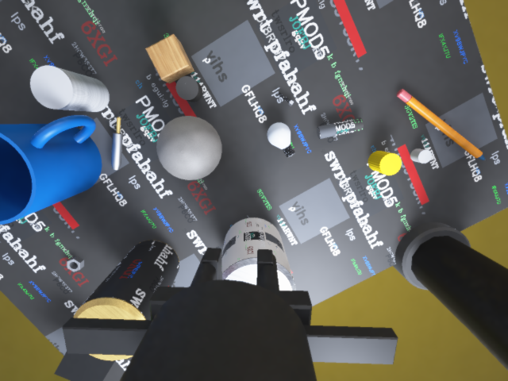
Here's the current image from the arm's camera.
<question>My fingers vs the cylinder near (189,89): how far apart, left to right, in cm?</question>
<answer>left 6.0cm</answer>
<question>Straight-line distance, gripper fingertips to the bolt near (286,99), in cm?</question>
<answer>about 20.8cm</answer>
<question>what sideways move puts the gripper in line with the can near (132,286), in cm?</question>
<answer>left 10.6cm</answer>
<question>quick check: the battery near (340,128) left or right of the tool tip</question>
<answer>right</answer>
<question>Estimate the gripper-frame move that brings the fingertips to the bulb near (281,138). I need it in cm.</question>
<answer>right 3.5cm, up 6.9cm, forward 15.0cm</answer>
